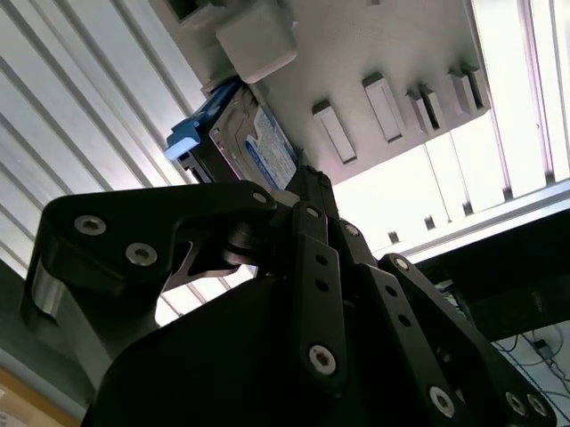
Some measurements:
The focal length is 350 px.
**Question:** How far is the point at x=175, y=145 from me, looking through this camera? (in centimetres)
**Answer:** 15.7

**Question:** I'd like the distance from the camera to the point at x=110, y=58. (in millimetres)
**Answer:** 292

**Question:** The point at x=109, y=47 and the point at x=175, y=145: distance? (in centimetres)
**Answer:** 19.3

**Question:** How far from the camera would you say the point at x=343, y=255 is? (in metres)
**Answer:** 0.115

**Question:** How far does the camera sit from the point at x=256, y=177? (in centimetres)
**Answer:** 19.4

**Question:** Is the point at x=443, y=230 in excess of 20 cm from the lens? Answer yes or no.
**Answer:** yes

